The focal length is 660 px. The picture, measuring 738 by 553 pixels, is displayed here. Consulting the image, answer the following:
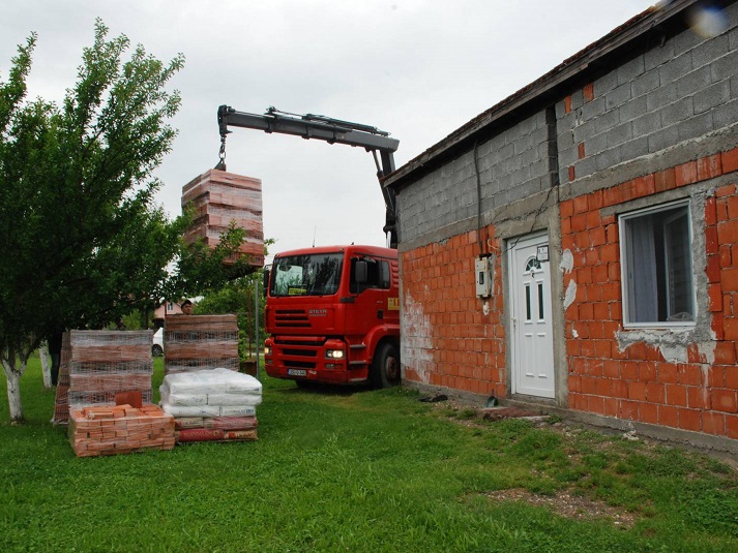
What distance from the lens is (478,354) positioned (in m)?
9.73

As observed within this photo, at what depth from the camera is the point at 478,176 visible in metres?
9.82

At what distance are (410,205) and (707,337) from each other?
701 cm

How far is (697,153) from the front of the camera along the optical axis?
19.6 feet

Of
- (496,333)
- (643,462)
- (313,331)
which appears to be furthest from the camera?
(313,331)

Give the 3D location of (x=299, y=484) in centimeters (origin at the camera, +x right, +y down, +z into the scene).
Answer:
(-59, 176, 564)

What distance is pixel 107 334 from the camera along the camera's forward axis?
857cm

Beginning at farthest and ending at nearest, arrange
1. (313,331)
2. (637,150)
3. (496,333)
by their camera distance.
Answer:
1. (313,331)
2. (496,333)
3. (637,150)

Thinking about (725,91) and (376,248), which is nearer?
(725,91)

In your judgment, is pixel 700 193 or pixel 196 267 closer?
pixel 700 193

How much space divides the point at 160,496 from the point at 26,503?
102 cm

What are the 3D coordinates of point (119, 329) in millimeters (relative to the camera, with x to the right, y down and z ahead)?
(-3715, 787, 9937)

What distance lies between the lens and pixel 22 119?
8954mm

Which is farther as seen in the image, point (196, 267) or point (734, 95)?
point (196, 267)

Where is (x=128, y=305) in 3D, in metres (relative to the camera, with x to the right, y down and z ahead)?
(-3.48, 0.42, 9.66)

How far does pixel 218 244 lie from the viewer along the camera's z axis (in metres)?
10.3

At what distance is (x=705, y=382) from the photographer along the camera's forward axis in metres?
5.86

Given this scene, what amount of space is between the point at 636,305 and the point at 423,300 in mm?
5031

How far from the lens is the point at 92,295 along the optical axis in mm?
9376

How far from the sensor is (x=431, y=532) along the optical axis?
438 cm

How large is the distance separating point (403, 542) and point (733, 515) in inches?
87.9

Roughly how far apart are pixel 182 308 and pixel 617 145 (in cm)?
720

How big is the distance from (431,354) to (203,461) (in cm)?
532
